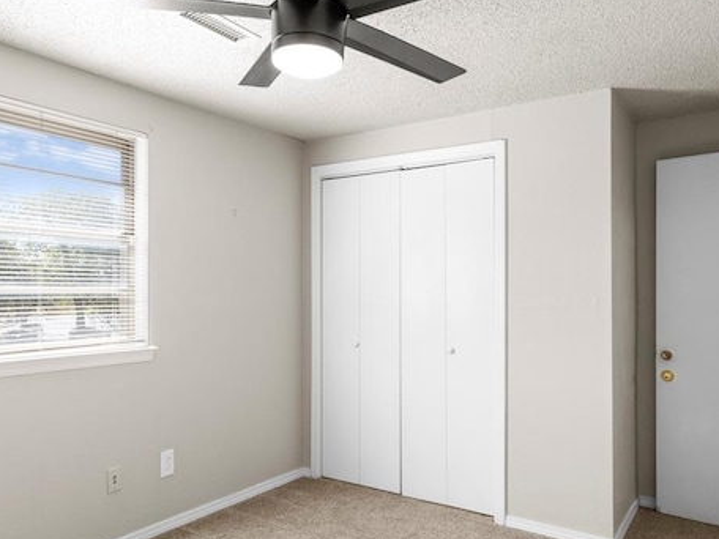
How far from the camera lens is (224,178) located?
11.8ft

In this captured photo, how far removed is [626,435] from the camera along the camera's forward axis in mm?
3453

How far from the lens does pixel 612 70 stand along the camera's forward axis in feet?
9.37

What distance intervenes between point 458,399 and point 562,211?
1.26m

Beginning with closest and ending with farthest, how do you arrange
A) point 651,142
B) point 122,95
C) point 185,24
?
point 185,24, point 122,95, point 651,142

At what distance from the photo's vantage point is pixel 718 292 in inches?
135

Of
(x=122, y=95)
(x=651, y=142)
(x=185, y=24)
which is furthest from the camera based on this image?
(x=651, y=142)

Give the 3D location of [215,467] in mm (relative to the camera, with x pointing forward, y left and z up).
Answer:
(3487, 858, -1173)

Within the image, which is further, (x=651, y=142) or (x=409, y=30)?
(x=651, y=142)

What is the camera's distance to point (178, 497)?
3.26 m

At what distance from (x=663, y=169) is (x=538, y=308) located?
119 cm

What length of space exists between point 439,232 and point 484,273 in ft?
1.27

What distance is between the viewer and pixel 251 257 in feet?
12.4

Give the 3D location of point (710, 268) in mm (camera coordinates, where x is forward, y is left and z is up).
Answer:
(3469, -1992, 4)

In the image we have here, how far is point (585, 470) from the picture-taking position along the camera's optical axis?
3144mm

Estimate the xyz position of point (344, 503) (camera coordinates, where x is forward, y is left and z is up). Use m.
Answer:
(3.62, 0.09, -1.43)

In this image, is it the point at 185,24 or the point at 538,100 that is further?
the point at 538,100

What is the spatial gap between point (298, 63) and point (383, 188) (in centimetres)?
231

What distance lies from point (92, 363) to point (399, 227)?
1992 millimetres

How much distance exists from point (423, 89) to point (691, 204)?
1.74 meters

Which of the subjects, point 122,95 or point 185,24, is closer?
point 185,24

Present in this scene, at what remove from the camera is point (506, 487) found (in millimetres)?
3363

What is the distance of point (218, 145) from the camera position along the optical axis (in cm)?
355
